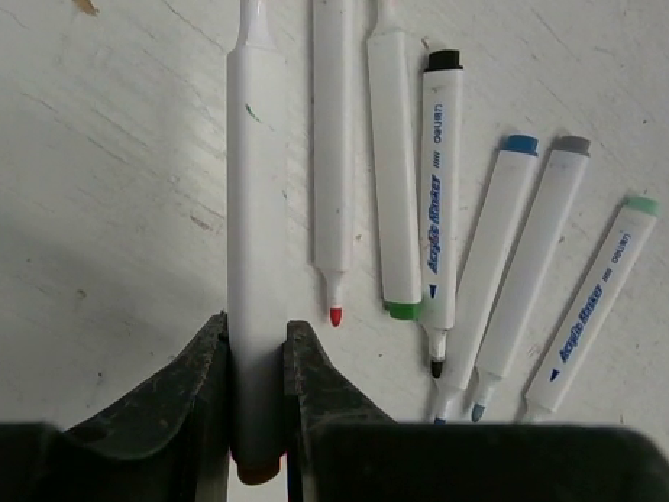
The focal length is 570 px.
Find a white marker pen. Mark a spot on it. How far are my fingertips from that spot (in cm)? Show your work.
Where the fingertips would meet: pixel (262, 332), depth ≈ 14.9 cm
White marker pen: pixel (443, 75), depth ≈ 18.1 cm
Forward = object depth - fingertip depth = 18.1 - 14.9 = 3.2 cm
Right of the fingertips ≈ 5.7 cm
Down from the fingertips ≈ -7.8 cm
Total distance = √(forward² + right² + down²) = √(3.2² + 5.7² + (-7.8)²) = 10.2 cm
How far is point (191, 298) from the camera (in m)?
0.18
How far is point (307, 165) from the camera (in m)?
0.18
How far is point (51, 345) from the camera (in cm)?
16.6
